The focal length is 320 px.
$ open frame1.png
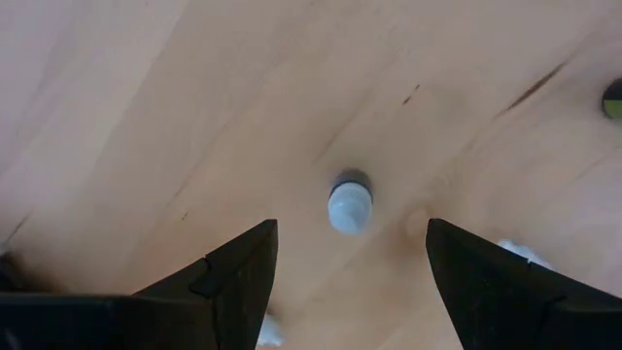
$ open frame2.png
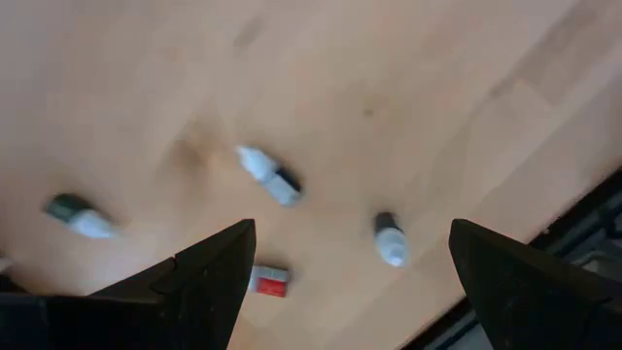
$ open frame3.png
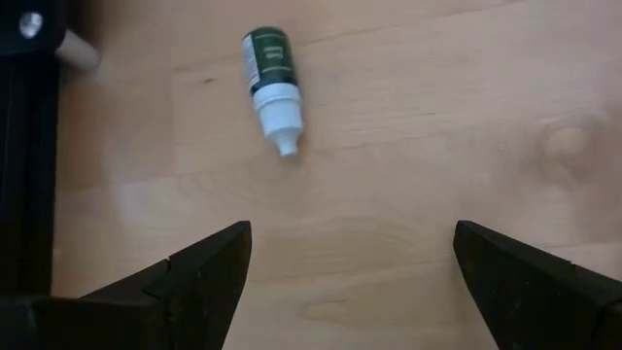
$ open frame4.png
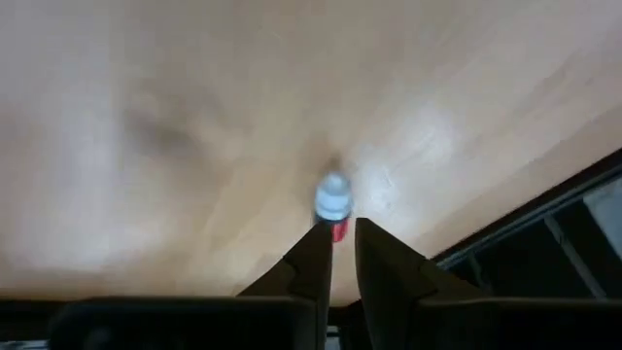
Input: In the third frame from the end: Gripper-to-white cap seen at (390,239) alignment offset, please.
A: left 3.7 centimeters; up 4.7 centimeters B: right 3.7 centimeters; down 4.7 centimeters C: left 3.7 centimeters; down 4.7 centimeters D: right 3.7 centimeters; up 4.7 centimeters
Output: B
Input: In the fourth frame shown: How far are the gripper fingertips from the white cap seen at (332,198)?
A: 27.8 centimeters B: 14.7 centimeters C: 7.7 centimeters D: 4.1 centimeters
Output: D
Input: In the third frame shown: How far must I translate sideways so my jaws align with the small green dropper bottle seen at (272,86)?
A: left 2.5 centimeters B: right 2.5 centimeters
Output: A
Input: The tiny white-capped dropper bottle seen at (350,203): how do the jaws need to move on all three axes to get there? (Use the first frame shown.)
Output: Right 0.4 centimeters; up 0.4 centimeters; forward 1.6 centimeters
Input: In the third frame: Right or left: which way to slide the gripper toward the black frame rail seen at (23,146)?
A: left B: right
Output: A
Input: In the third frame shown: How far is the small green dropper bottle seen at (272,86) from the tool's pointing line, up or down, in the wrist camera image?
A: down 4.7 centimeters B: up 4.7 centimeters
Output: B
